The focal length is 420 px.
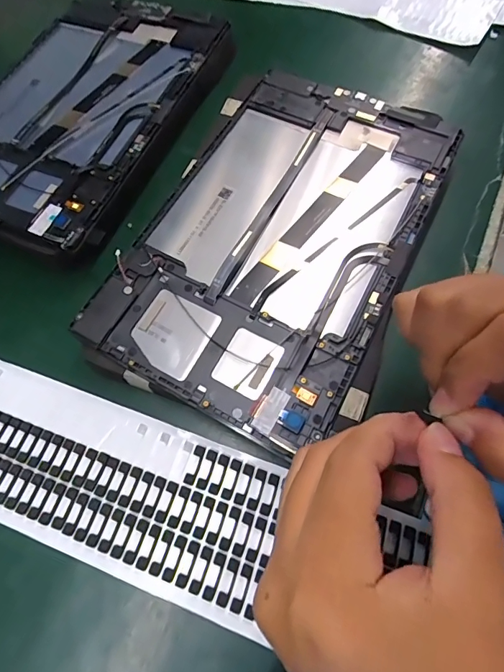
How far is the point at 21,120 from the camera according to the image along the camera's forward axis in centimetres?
29.7

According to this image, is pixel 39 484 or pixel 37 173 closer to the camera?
pixel 39 484

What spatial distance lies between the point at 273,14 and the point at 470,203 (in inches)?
10.28

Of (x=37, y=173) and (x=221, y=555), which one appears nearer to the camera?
(x=221, y=555)

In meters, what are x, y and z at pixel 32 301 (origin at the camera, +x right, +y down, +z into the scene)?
(-0.141, -0.025, 0.275)

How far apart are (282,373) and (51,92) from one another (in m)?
0.279

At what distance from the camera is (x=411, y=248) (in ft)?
0.792

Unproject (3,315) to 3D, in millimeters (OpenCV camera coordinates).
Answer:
(-158, -15, 273)

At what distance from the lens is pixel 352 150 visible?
0.898ft

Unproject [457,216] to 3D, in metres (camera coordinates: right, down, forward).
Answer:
(0.139, -0.082, 0.277)

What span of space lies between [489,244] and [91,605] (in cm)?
30.0

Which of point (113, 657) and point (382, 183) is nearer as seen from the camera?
point (113, 657)

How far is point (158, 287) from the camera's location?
0.806 ft

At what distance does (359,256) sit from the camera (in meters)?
0.244

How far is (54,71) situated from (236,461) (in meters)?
0.325

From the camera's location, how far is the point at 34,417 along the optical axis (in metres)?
0.249

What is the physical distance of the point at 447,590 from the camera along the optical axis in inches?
4.50

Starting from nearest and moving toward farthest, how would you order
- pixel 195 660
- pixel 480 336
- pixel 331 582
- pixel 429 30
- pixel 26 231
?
pixel 331 582 → pixel 480 336 → pixel 195 660 → pixel 26 231 → pixel 429 30

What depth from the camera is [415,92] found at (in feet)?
1.053

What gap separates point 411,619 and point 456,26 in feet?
1.375

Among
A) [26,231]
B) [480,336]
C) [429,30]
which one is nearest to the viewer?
[480,336]

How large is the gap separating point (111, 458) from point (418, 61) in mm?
377

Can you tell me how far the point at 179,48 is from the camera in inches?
12.54
